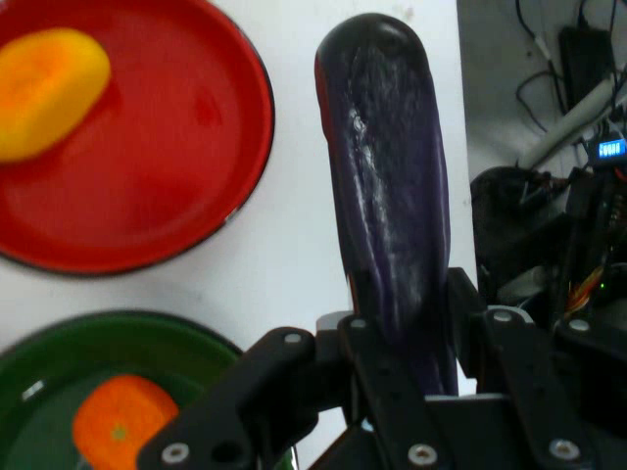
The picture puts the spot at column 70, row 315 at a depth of 42.6 centimeters.
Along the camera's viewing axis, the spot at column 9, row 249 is 40.7 centimeters out.
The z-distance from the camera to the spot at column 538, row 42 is 121.3 centimeters.
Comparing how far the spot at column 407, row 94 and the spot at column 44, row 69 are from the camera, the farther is the spot at column 44, row 69.
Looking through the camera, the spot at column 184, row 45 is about 48.4 centimeters away.
